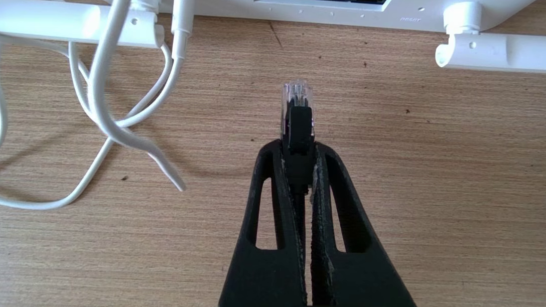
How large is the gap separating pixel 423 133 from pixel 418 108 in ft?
0.040

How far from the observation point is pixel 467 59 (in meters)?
0.135

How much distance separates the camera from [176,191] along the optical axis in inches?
5.95

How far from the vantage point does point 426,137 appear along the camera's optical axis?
0.518ft

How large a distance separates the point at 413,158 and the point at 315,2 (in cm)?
8.5

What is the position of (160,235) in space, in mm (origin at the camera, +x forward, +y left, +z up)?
(149, 52, -38)

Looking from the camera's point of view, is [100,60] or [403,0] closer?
[100,60]

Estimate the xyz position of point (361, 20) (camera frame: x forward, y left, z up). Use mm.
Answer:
(154, -42, 62)

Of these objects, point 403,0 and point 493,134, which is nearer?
point 403,0

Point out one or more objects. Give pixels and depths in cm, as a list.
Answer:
- router antenna [514, 54]: 13.5 cm

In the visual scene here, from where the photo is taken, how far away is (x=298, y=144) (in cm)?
11.5

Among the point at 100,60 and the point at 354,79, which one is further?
the point at 354,79

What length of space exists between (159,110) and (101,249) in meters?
0.071

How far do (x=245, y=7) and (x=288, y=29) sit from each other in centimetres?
2.4

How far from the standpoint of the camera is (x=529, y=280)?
152 mm

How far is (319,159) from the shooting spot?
11.3cm

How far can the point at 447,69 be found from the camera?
161mm

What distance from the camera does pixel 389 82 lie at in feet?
0.523
